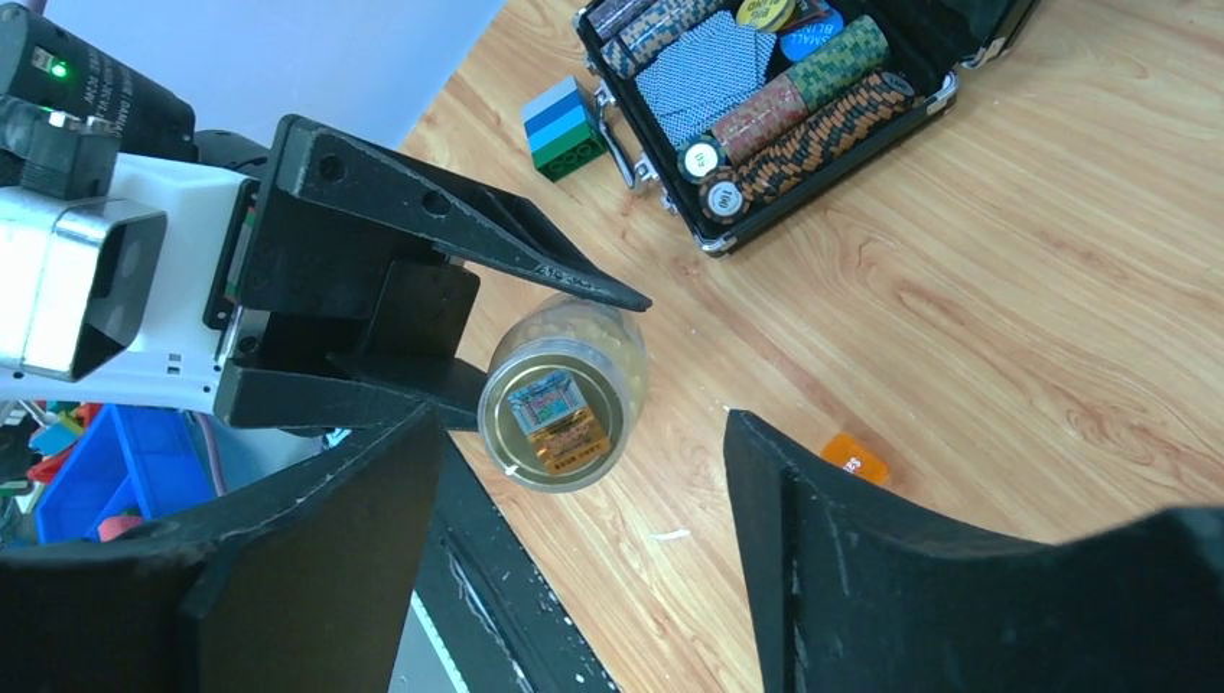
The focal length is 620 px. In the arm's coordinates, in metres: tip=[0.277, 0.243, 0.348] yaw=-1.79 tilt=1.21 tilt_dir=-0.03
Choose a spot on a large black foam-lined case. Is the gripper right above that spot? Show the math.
Large black foam-lined case: pixel (950, 35)
Going straight down, the gripper lands at: (604, 424)
Offset right in the picture ≈ 0.125 m
Offset up in the picture ≈ 0.291 m
Picture right, in the arm's axes = (cos(yaw), sin(yaw)) = (cos(-1.79), sin(-1.79)) = (-0.217, -0.976)
Picture up, in the arm's axes = (-sin(yaw), cos(yaw)) = (0.976, -0.217)
Move = offset right × picture right + offset up × picture up = 0.125 × (-0.217, -0.976) + 0.291 × (0.976, -0.217) = (0.257, -0.185) m
New position = tip + move = (0.277, 0.243) + (0.257, -0.185) = (0.534, 0.058) m
Length of the move = √(0.257² + (-0.185)²) = 0.317 m
Lined up (within 0.02 m)? 0.317 ≥ 0.02, so no
